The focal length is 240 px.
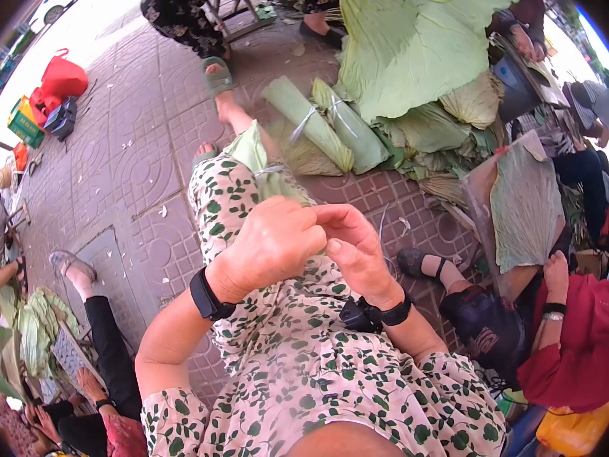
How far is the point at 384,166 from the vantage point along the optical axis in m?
0.71

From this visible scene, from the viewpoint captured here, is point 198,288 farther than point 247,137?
No

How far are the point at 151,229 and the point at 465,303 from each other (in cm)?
92.1

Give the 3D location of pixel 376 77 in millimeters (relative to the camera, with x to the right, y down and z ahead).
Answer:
(196, -415, 523)

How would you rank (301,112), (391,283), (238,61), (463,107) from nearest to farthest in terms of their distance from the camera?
(391,283) < (463,107) < (301,112) < (238,61)

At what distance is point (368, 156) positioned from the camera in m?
0.69

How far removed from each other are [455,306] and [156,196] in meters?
0.92

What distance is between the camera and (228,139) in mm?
713

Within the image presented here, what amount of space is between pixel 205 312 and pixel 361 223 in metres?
0.20

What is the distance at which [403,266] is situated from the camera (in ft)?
2.27

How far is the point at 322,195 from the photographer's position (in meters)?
0.71

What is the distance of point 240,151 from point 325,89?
38.6 cm

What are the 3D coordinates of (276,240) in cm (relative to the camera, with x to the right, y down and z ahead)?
(-2.5, 1.1, 21.2)

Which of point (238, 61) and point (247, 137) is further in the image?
point (238, 61)

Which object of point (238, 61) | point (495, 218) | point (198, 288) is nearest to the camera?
point (198, 288)

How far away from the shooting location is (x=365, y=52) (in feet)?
1.58

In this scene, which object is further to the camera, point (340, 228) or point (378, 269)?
point (340, 228)

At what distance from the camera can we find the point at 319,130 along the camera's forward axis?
26.34 inches

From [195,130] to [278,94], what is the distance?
1.041 feet

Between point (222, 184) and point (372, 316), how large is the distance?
11.02 inches

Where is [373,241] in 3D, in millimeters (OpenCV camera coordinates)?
(76, 14, 252)

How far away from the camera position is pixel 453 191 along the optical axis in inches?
25.72

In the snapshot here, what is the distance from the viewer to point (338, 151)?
25.97 inches
